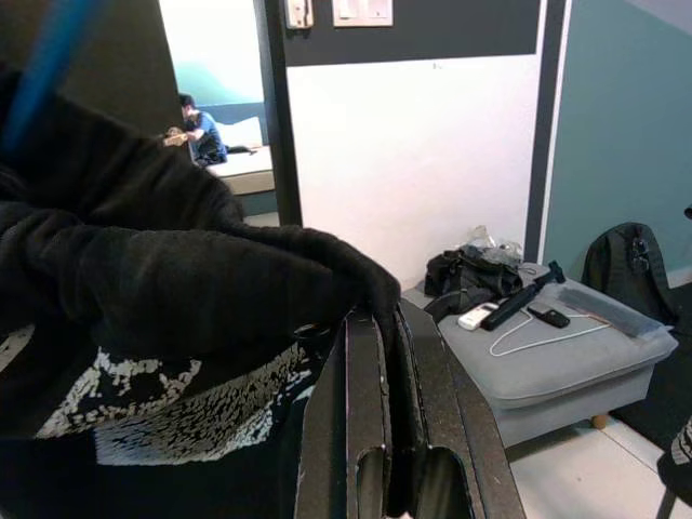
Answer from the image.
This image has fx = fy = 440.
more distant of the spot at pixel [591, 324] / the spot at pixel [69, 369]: the spot at pixel [591, 324]
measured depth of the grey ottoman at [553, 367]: 36.9 inches
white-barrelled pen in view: no
